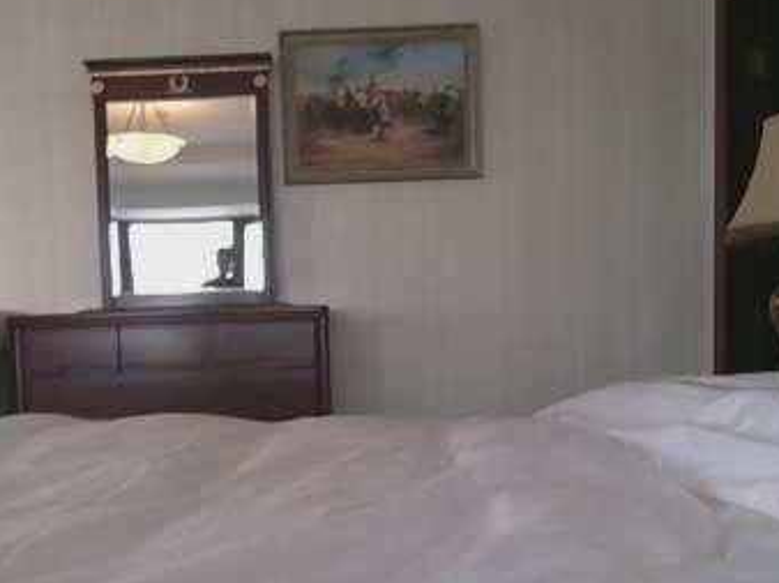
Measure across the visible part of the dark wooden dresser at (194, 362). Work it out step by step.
True size ~ 113.8 cm
Opposite edges: (14, 362), (328, 362)
Apparent size = 328 - 14 = 314 px
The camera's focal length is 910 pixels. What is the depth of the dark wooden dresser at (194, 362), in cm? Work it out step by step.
Distance from the camera = focal length * true size / apparent size = 910 * 113.8 / 314 = 329.8 cm
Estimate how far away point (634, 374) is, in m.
3.74
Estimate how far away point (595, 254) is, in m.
3.71
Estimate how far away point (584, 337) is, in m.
3.74
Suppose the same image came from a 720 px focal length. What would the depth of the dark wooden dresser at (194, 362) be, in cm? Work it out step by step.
Distance from the camera = focal length * true size / apparent size = 720 * 113.8 / 314 = 260.9 cm
